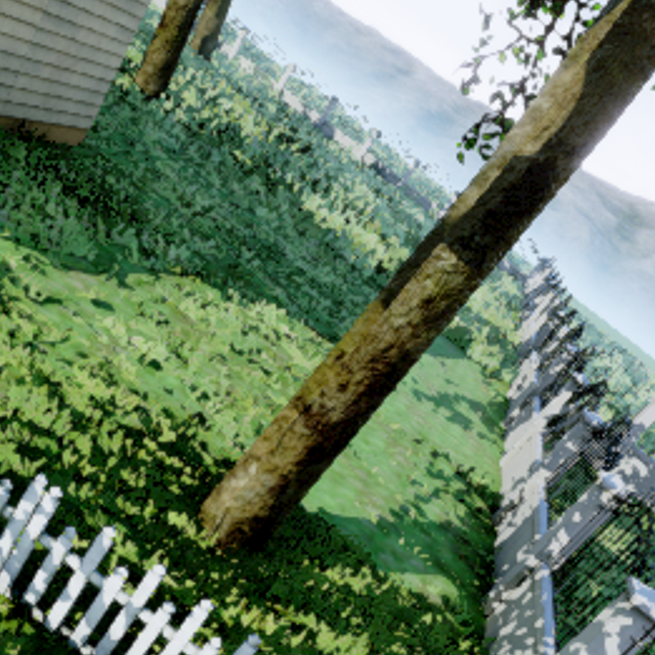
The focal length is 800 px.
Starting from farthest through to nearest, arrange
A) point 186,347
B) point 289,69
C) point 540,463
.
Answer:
point 289,69, point 540,463, point 186,347

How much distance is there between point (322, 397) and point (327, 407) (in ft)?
0.33

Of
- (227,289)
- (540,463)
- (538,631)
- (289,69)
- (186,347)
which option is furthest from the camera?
(289,69)

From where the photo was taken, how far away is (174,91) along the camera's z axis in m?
28.4

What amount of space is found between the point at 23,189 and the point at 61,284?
2.42 m

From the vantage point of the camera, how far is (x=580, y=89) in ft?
21.6

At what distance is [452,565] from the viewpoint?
1083 centimetres

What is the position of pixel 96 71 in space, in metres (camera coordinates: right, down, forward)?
(-4.29, -4.50, 16.18)

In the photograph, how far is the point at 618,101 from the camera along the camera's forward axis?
6.63 meters

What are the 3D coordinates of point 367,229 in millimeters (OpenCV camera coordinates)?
(1369, -3093, 29461)

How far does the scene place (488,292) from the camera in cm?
3496

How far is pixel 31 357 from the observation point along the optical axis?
28.6 ft

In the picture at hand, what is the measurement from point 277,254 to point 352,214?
11.0 metres

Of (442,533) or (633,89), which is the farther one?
(442,533)

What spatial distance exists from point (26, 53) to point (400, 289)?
9.64 m

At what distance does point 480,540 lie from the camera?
486 inches

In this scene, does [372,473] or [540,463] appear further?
[540,463]

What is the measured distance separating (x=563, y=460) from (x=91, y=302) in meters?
7.72

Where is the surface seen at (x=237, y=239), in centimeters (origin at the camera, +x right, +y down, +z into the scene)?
(-201, -175, 1859)

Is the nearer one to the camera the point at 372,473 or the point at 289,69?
the point at 372,473

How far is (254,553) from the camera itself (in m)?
7.58

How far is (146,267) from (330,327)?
15.8 ft

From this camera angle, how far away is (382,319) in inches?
279
